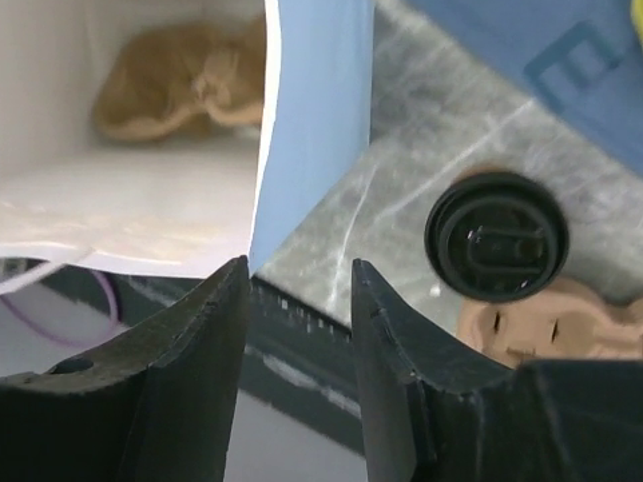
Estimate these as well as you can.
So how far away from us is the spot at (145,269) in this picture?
~8.2 inches

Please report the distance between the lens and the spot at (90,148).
~15.5 inches

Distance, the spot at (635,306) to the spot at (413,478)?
~15.0 inches

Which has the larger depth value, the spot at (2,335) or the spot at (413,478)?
the spot at (2,335)

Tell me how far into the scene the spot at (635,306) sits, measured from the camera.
~14.9 inches

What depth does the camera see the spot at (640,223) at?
~15.7 inches

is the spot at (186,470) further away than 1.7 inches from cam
yes

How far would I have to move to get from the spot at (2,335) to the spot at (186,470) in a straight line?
~24.4 inches

